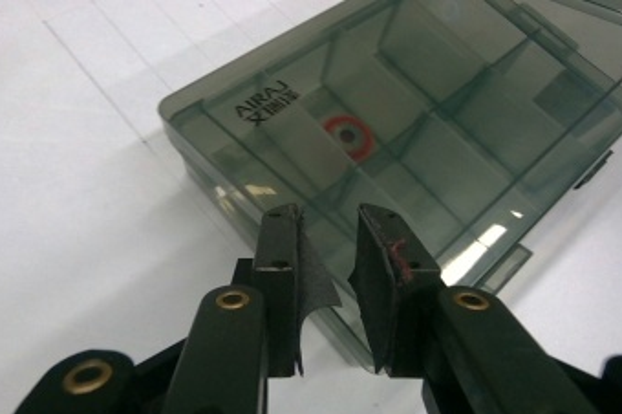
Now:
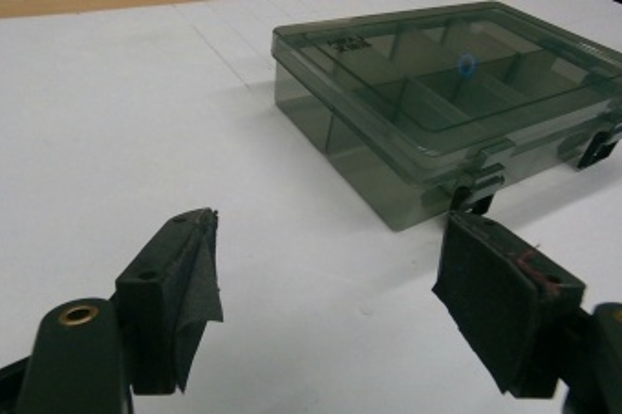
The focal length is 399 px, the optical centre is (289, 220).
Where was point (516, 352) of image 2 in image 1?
on the gripper
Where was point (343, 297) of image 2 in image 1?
hidden
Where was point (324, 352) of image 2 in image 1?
hidden
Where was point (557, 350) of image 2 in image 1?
on the gripper
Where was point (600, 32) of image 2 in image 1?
out of view
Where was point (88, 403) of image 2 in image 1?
on the gripper
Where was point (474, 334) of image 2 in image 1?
on the gripper
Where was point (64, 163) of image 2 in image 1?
out of view
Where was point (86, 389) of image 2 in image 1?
on the gripper
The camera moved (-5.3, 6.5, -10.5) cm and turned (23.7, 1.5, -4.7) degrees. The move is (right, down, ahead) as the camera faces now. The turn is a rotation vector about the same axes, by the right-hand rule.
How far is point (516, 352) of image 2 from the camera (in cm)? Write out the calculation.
Same point in image 1: it moves with the camera, so can't triangulate
Depth by eye ≈ 7.6 cm
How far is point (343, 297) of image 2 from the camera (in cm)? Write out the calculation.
Same point in image 1: hidden, so can't triangulate
Depth by eye ≈ 26.6 cm
